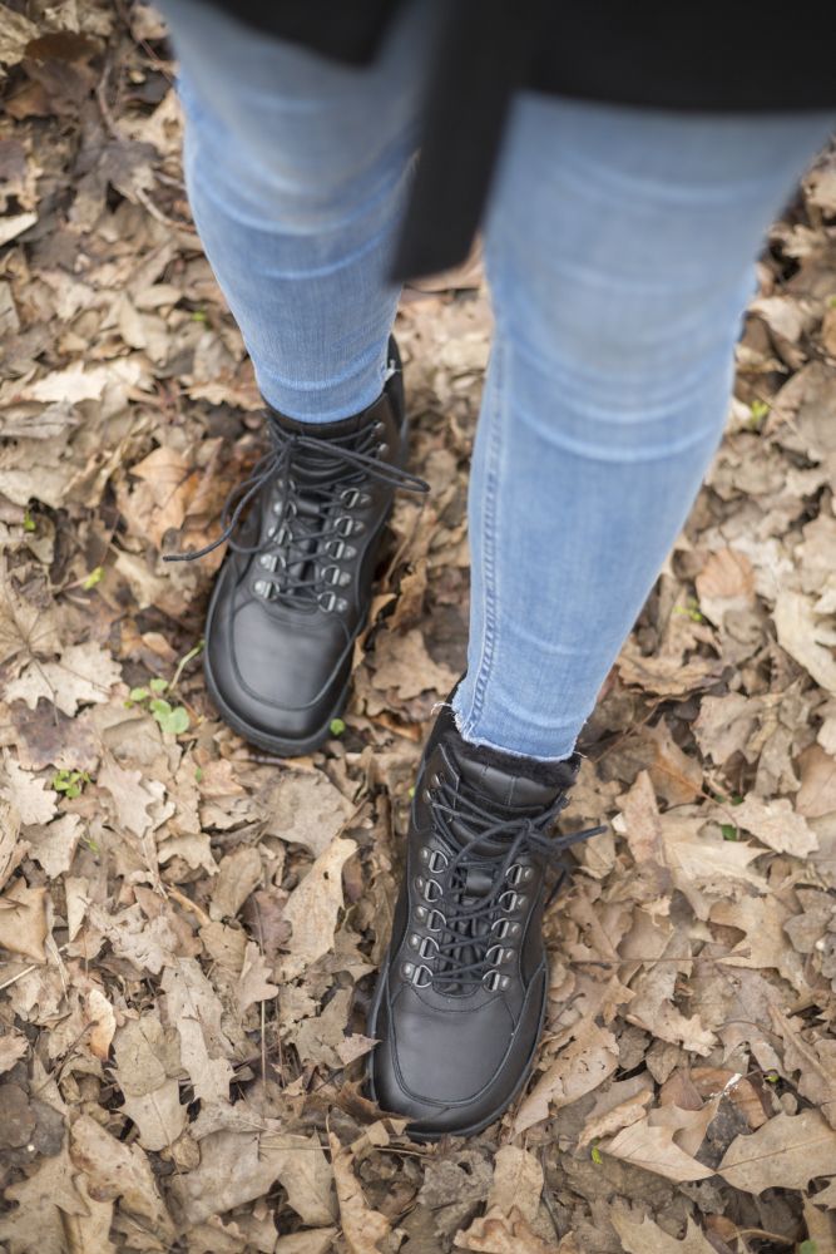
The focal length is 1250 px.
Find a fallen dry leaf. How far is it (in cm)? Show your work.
Position in the image: (315, 909)
Endpoints: (290, 978), (341, 838)
Size in the image = sqrt((341 - 290)^2 + (978 - 838)^2) = 149 px
Physical size: about 10.3 cm
Distance = focal length * physical size / size in the image = 1250 * 10.3 / 149 = 86.4 cm
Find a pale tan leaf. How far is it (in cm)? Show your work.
Position in the image: (198, 1028)
Endpoints: (178, 958), (218, 1100)
Size in the image = sqrt((218 - 178)^2 + (1100 - 958)^2) = 148 px
Physical size: about 9.6 cm
Distance = focal length * physical size / size in the image = 1250 * 9.6 / 148 = 81.1 cm
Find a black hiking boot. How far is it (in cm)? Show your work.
Position in the image: (469, 936)
Endpoints: (431, 1139), (495, 751)
Size in the image = sqrt((495 - 431)^2 + (1139 - 751)^2) = 393 px
Physical size: about 25.1 cm
Distance = focal length * physical size / size in the image = 1250 * 25.1 / 393 = 79.8 cm
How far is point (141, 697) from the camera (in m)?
0.918
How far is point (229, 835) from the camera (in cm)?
88.8
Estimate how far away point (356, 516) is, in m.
0.896
